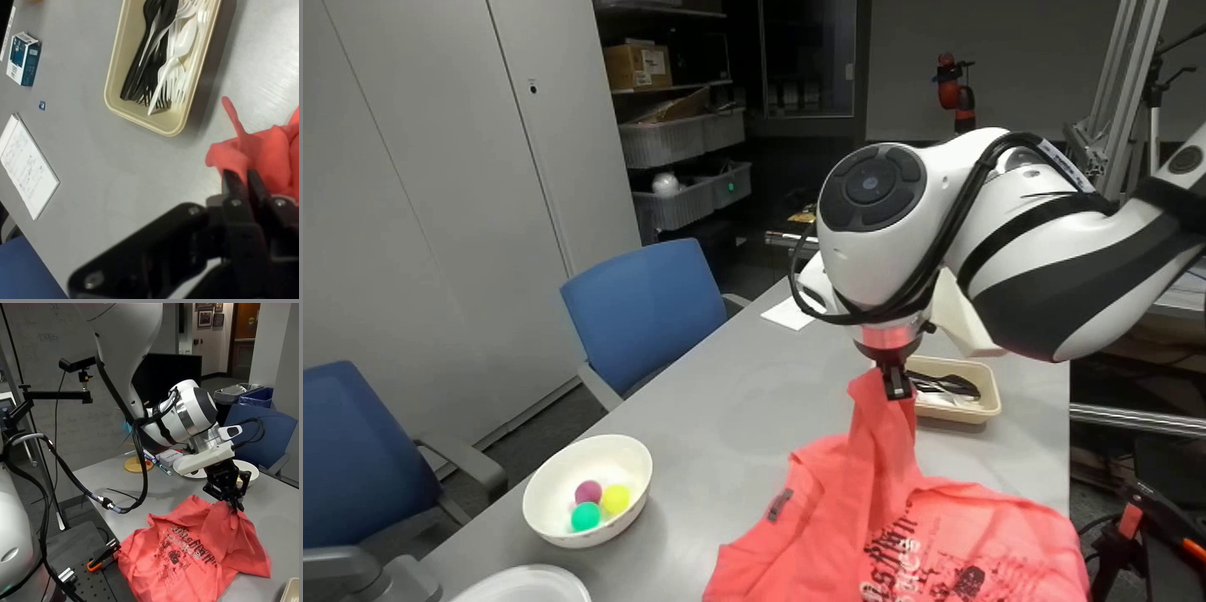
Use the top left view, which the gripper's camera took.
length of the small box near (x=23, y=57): 4.0 inches
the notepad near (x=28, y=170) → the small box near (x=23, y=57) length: 9.6 inches
